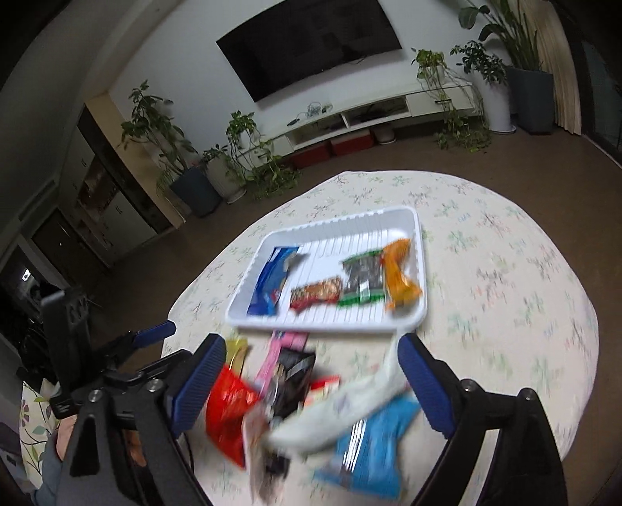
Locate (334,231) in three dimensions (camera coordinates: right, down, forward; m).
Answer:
(0.039, -0.036, 0.400)

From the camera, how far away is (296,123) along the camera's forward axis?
5.858ft

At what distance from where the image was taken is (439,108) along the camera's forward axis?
1419mm

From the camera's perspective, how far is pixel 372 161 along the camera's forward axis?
5.554 ft

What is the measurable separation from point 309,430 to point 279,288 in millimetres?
230

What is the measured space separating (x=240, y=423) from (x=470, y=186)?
1.609ft

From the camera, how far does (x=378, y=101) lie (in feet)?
5.02

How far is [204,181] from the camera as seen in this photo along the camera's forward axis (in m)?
2.15

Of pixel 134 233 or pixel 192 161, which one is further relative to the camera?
pixel 134 233

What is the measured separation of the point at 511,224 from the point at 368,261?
0.23 metres

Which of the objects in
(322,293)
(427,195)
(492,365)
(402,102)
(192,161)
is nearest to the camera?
(492,365)

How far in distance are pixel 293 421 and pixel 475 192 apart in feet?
1.40

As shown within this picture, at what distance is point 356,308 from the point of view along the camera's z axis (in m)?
0.29

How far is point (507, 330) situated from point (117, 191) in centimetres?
361.7

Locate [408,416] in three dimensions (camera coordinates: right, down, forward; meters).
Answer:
(0.084, 0.137, 0.157)

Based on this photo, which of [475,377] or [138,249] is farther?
[138,249]

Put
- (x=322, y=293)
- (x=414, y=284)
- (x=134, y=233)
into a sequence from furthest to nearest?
(x=134, y=233) > (x=322, y=293) > (x=414, y=284)

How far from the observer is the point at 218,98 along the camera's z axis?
1712 millimetres

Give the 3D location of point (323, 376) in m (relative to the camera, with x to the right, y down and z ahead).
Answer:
(0.014, 0.135, 0.239)

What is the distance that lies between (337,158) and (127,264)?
3380 millimetres

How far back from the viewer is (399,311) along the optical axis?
0.834 feet

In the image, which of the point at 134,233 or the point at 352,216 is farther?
the point at 134,233

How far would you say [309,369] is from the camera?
22.2cm
